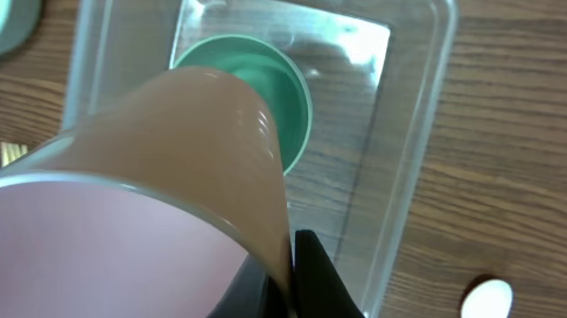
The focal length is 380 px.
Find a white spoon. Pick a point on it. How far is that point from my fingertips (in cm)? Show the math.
Where the fingertips would meet: pixel (282, 252), depth ≈ 9.5 cm
White spoon: pixel (488, 302), depth ≈ 28.5 cm
Ahead = object depth - fingertip depth = 28.5 - 9.5 = 19.0 cm
Right of the fingertips ≈ 15.6 cm
Down from the fingertips ≈ 10.8 cm
Total distance = sqrt(ahead^2 + right^2 + down^2) = sqrt(19.0^2 + 15.6^2 + 10.8^2) = 26.9 cm
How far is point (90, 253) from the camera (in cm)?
11.5
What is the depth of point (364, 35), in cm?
27.5
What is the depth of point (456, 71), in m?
0.27
